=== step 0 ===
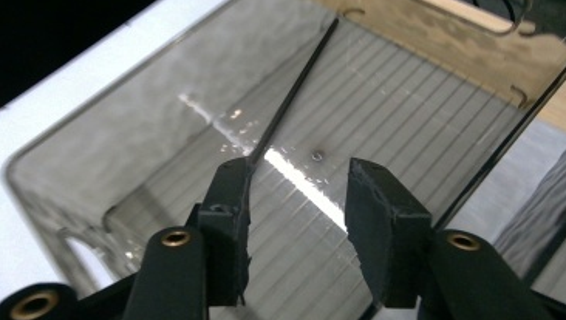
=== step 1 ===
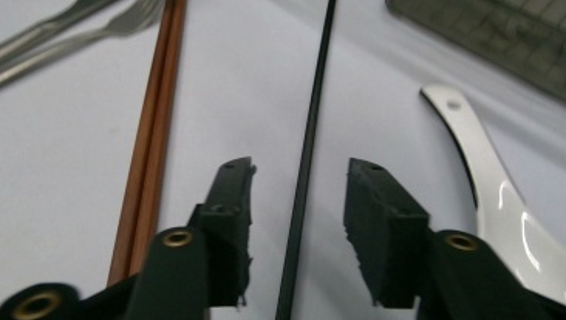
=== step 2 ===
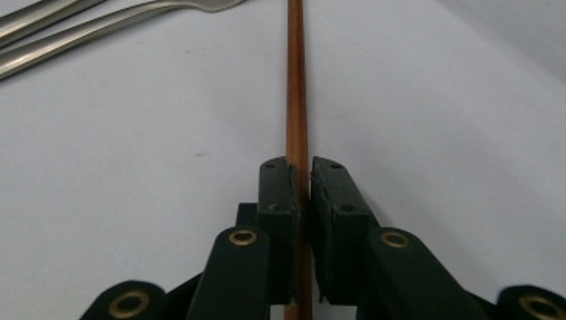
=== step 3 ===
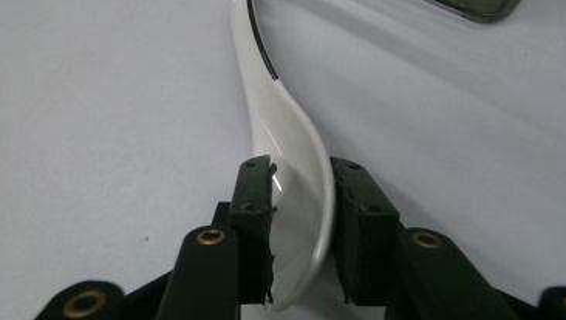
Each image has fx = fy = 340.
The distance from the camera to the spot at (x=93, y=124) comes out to 13.2 cm.
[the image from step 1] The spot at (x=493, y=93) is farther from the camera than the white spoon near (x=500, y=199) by 3.5 cm.
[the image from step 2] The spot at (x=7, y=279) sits 10.3 cm from the camera.
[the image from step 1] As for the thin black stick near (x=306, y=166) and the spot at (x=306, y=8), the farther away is the spot at (x=306, y=8).
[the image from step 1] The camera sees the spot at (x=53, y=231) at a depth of 14.4 cm.
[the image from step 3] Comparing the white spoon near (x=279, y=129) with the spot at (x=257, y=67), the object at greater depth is the spot at (x=257, y=67).
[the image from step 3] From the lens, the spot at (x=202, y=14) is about 14.9 cm away.
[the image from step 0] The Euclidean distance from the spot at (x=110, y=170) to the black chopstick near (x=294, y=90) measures 13.3 cm.
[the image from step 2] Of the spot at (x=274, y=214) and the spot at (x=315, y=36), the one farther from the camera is the spot at (x=315, y=36).
